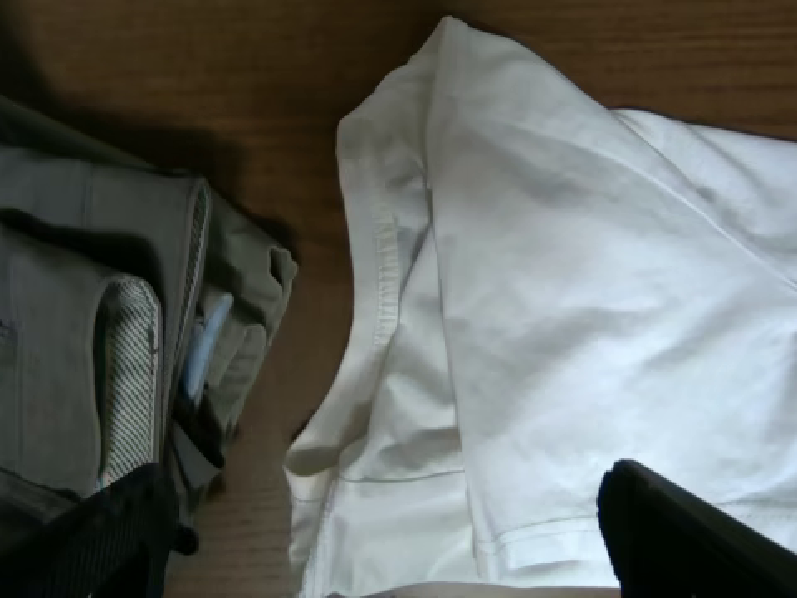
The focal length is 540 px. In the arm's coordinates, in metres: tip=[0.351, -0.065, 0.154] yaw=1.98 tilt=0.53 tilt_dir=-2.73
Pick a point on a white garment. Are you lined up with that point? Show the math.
White garment: pixel (638, 276)
Spot straight below the gripper: (388, 398)
Offset right in the image ≈ 0.114 m
Offset up in the image ≈ 0.055 m
Image right, in the arm's axes = (cos(yaw), sin(yaw)) = (cos(1.98), sin(1.98)) = (-0.398, 0.917)
Image up, in the arm's axes = (-sin(yaw), cos(yaw)) = (-0.917, -0.398)
Move = offset right × image right + offset up × image up = 0.114 × (-0.398, 0.917) + 0.055 × (-0.917, -0.398) = (-0.096, 0.083) m
Goal = tip + move = (0.351, -0.065) + (-0.096, 0.083) = (0.255, 0.018) m
Length of the move = √((-0.096)² + 0.083²) = 0.127 m
Lined up (within 0.02 m)? 0.127 ≥ 0.02, so no
